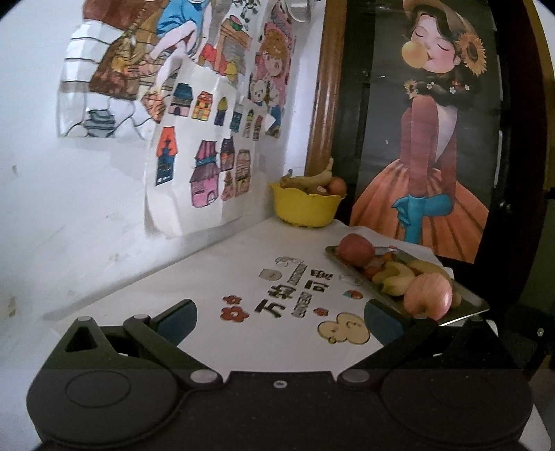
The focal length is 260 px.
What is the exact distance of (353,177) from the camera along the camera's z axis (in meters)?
0.997

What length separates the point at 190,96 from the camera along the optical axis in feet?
1.053

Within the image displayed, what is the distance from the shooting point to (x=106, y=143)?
8.66 inches

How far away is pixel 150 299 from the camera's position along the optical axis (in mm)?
271

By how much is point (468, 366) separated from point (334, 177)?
68.6 centimetres

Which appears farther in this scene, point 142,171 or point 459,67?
point 459,67

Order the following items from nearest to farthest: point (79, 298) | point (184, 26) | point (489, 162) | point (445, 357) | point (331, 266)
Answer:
point (445, 357), point (79, 298), point (184, 26), point (331, 266), point (489, 162)

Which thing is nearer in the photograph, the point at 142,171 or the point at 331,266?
the point at 142,171

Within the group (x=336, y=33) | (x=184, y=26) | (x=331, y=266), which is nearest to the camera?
(x=184, y=26)

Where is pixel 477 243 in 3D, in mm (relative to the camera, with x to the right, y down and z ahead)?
(849, 17, 882)

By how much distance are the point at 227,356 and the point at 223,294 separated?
4.42 inches

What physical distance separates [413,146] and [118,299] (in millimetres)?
1051

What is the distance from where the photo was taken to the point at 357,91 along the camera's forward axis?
0.899 metres

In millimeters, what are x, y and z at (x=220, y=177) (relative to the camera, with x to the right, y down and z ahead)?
(-108, -112, 458)

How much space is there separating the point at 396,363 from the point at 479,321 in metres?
0.049

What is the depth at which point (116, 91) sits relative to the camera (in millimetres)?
205

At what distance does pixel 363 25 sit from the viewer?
798mm

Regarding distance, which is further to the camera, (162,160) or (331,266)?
(331,266)

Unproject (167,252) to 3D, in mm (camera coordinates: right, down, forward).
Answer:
(-171, 20, 371)

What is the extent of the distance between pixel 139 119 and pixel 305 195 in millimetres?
448

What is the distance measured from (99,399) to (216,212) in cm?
44.0

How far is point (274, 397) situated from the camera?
0.051 meters

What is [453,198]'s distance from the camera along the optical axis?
879mm
